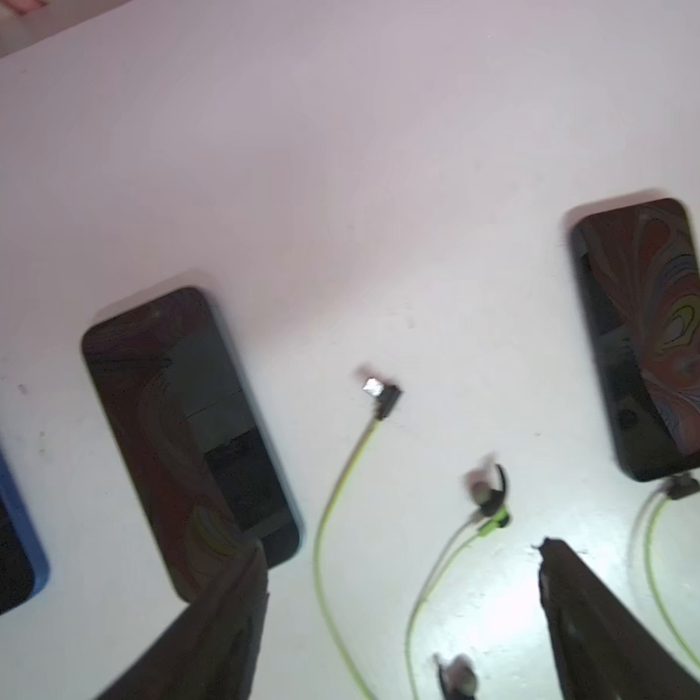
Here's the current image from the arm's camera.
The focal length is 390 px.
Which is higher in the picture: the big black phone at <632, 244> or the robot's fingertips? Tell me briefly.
In the picture, the big black phone at <632, 244> appears higher than the robot's fingertips.
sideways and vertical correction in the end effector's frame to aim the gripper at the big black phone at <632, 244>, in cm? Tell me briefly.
Move the gripper 13.5 centimetres right and 3.3 centimetres up.
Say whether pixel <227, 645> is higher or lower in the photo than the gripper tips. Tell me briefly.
Pixel <227, 645> is lower in the photo.
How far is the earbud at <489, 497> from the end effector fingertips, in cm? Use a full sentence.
Distance from the claw tips to the earbud at <489, 497> is estimated at 13.2 centimetres.
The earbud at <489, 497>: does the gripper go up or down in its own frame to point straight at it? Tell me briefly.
Shift down.
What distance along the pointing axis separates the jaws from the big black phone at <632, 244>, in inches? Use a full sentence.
The fingertips would draw level with the big black phone at <632, 244> after a forward move of 6.6 inches.
